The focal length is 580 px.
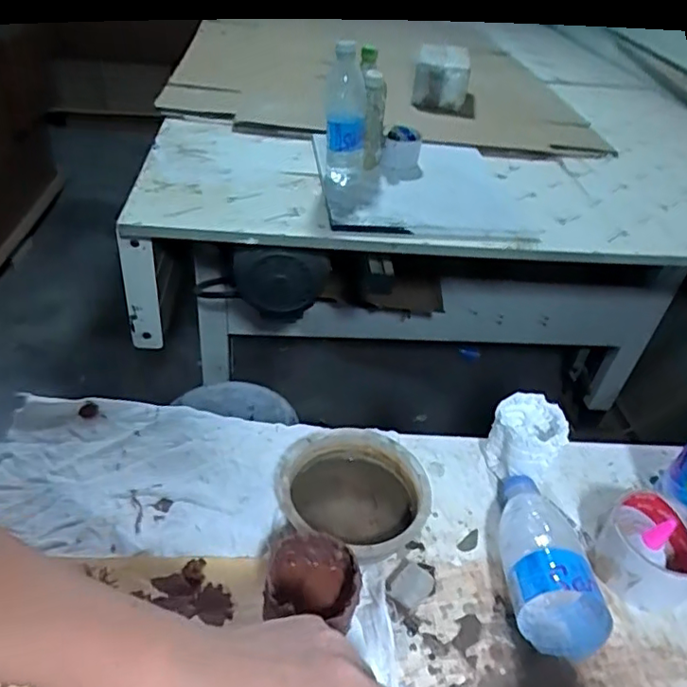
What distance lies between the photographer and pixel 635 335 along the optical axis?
5.274 ft

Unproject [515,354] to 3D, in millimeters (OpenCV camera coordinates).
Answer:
(597, 38, 2031)

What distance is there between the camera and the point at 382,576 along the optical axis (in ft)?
1.563

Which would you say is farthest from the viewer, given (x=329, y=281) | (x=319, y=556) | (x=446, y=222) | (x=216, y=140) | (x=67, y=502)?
(x=329, y=281)

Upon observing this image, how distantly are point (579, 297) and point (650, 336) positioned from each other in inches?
11.90

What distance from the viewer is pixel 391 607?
1.504 ft

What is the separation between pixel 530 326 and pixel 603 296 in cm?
19.2

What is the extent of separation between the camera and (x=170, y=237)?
2.756ft

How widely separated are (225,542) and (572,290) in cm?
120.8

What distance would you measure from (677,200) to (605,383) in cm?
74.2

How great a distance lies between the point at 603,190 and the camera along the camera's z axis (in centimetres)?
114.5

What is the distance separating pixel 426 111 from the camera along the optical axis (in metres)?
1.257

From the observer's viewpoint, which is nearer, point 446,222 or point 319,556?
point 319,556

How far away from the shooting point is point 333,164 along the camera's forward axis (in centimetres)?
97.0

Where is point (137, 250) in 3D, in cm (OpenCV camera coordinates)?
(-30.8, -13.9, 87.4)

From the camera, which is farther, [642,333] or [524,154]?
[642,333]

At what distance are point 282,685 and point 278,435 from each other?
32.0cm

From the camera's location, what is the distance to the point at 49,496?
1.646 ft

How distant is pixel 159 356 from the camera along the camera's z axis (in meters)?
2.106

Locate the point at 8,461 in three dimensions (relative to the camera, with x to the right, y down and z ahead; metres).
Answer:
(-0.300, 0.106, 0.525)

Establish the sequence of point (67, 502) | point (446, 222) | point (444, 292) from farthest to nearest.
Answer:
point (444, 292)
point (446, 222)
point (67, 502)

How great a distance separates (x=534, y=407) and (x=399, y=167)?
2.013 ft

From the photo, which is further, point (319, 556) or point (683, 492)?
point (683, 492)
